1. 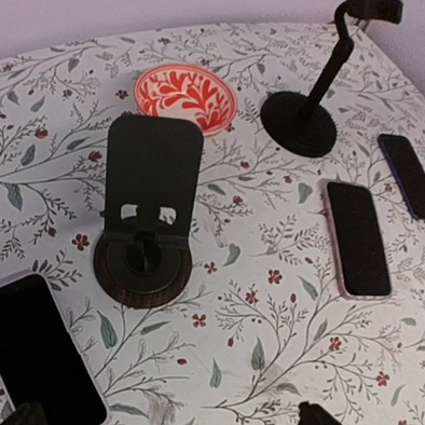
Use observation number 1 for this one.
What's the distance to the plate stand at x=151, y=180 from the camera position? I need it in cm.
~26.8 cm
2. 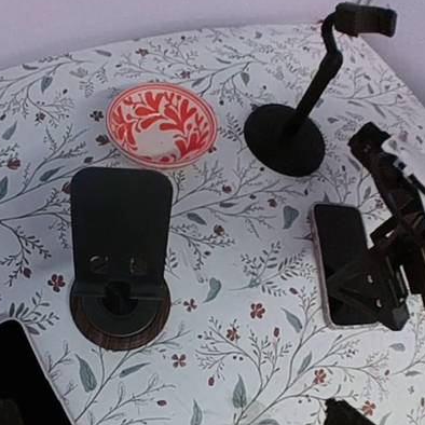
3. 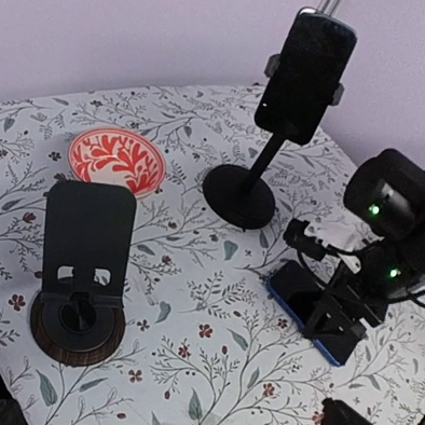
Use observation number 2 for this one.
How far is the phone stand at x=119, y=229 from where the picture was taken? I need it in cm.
~25.3 cm
